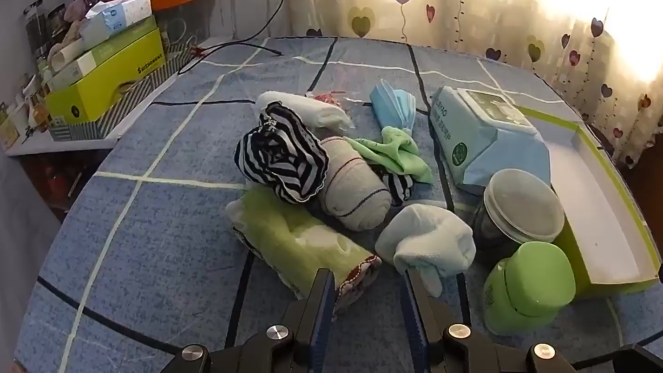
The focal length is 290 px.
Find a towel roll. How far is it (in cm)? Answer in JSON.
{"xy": [355, 196], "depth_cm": 20.6}
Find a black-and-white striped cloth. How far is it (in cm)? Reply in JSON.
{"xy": [285, 158], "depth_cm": 20.7}
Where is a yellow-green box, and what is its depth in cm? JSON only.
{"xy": [146, 53], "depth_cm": 40.5}
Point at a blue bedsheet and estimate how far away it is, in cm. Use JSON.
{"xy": [146, 250], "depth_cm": 19.5}
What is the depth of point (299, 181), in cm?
21.3
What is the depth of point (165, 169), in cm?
25.9
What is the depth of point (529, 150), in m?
0.233
